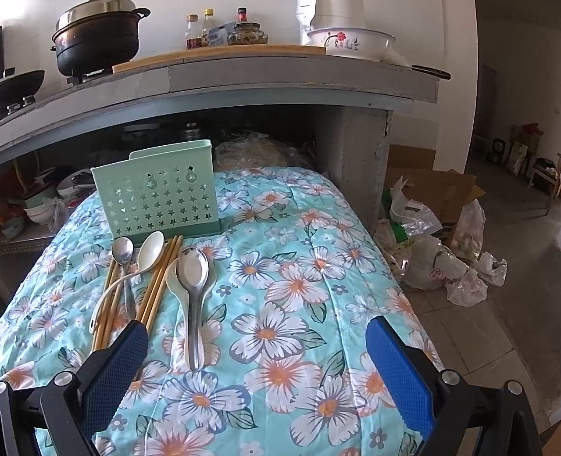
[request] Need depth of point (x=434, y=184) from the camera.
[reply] 0.914 metres
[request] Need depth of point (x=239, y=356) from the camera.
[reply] 0.236 metres
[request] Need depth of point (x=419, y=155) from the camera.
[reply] 1.216 metres
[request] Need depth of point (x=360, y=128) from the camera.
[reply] 0.608 metres
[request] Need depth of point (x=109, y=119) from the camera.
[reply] 0.480 metres
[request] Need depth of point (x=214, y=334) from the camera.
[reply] 0.257 metres
